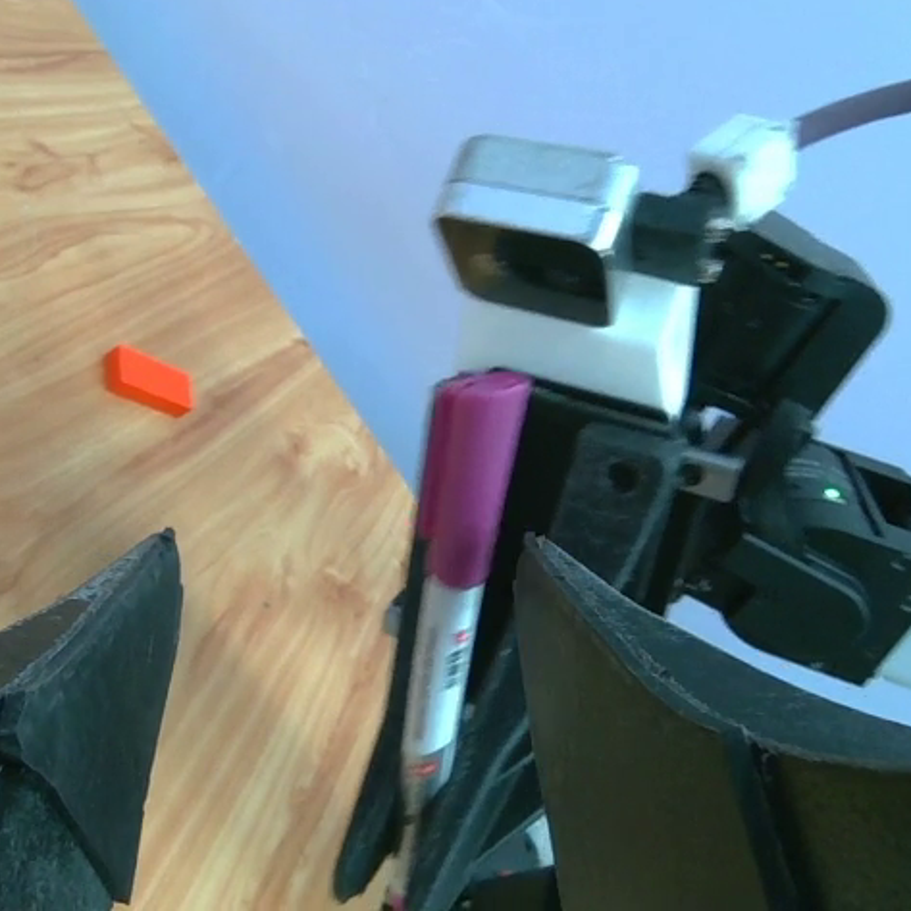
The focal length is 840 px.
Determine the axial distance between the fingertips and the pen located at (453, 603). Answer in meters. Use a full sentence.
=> Measured along the approach axis, the fingertips are short of the pen located at (453, 603) by 0.011 m.
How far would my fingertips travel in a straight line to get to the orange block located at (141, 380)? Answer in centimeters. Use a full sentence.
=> The gap between the jaw tips and the orange block located at (141, 380) is about 32.8 cm.
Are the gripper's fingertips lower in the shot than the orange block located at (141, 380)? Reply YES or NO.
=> YES.
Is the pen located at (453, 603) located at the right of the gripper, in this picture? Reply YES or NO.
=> YES.
